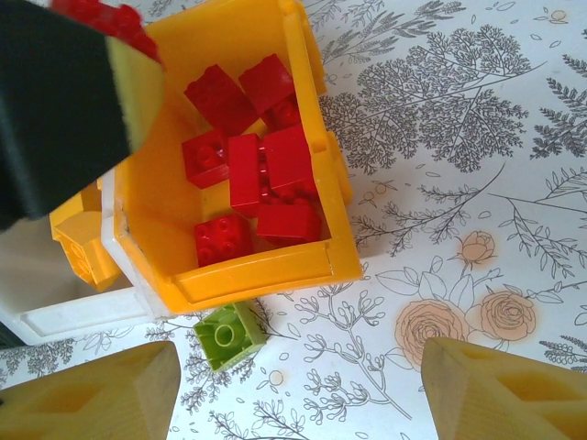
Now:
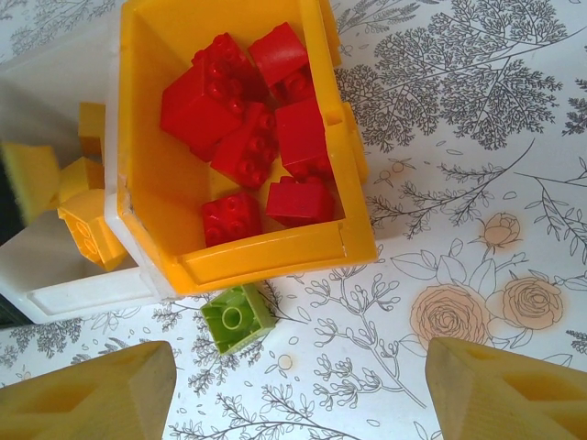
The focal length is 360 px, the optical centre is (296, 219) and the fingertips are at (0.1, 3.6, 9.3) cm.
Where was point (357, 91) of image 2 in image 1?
[341, 117]
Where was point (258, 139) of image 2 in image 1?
[248, 164]
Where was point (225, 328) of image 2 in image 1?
[218, 345]
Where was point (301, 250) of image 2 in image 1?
[290, 269]
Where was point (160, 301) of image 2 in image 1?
[154, 320]
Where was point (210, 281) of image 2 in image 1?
[203, 300]
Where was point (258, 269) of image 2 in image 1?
[249, 287]
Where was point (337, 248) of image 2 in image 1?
[324, 267]
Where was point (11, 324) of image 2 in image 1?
[3, 346]
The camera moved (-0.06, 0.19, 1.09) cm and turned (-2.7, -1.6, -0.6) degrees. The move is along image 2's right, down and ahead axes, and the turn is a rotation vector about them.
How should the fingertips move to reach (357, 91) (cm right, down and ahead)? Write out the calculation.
In image 1: (341, 117)
Lens distortion: small
Without the rotation = (341, 117) rotated by (2.7, 1.6, 0.6) degrees = (353, 99)
Disparity in y = 99 - 91 = 8 px, too small to triangulate
Depth ≈ 24.2 cm
Right of the camera = (x - centre x) × depth / focal length = (357 - 296) × 24.2 / 360 = 4.1 cm
Down from the camera = (y - centre y) × depth / focal length = (91 - 219) × 24.2 / 360 = -8.6 cm
Offset = (right, down, depth) - fingertips = (4.1, -8.6, 24.2) - (0.1, 3.6, 9.3) = (4.0, -12.2, 14.9) cm
Between the fingers? no
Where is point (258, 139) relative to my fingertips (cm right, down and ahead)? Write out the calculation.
In image 1: (248, 164)
Lens distortion: small
Without the rotation = (248, 164) rotated by (2.7, 1.6, 0.6) degrees = (259, 146)
Disparity in y = 146 - 139 = 7 px, too small to triangulate
Depth ≈ 21.9 cm
Right of the camera = (x - centre x) × depth / focal length = (258 - 296) × 21.9 / 360 = -2.3 cm
Down from the camera = (y - centre y) × depth / focal length = (139 - 219) × 21.9 / 360 = -4.9 cm
Offset = (right, down, depth) - fingertips = (-2.3, -4.9, 21.9) - (0.1, 3.6, 9.3) = (-2.4, -8.5, 12.6) cm
Between the fingers? no
